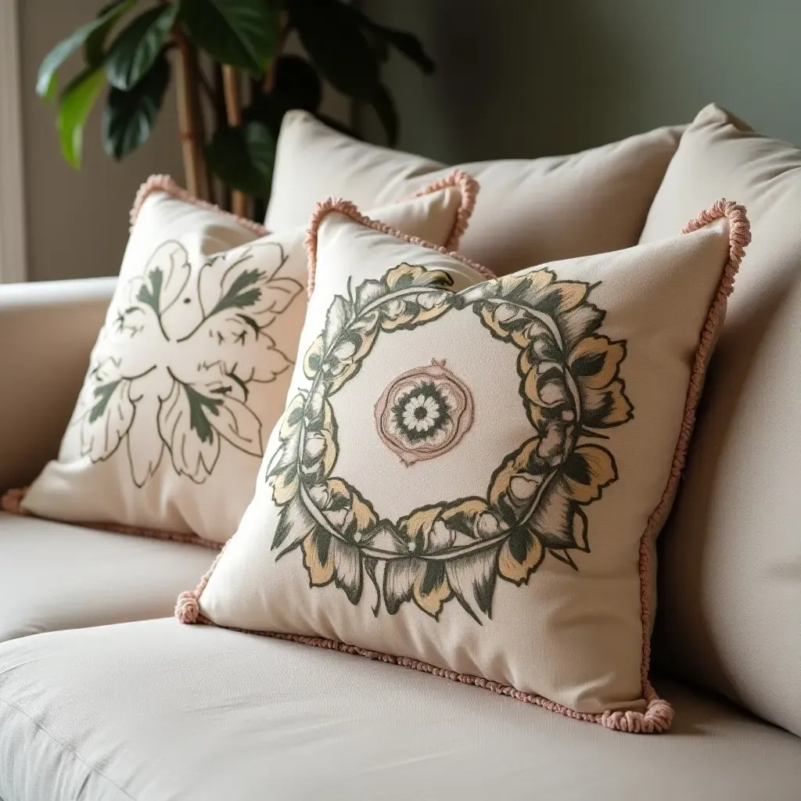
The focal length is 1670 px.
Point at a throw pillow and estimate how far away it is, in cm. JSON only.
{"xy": [480, 461], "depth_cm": 138.9}
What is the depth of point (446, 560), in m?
1.381
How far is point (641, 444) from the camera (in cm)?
138.0
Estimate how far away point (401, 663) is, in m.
1.447
